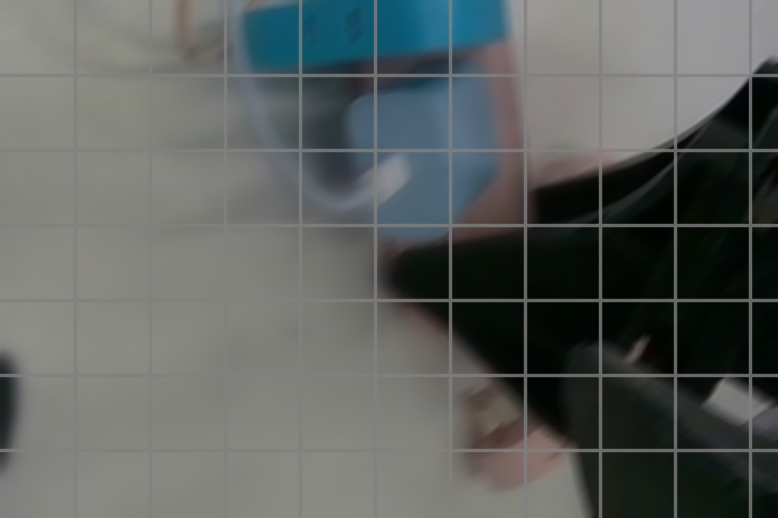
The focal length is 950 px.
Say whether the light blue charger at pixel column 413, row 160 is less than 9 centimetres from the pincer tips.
Nope.

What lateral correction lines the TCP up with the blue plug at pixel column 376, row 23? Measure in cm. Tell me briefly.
Roughly 1.8 centimetres right.

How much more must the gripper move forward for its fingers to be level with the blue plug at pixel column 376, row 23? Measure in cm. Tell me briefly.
I'd say 12.4 centimetres.

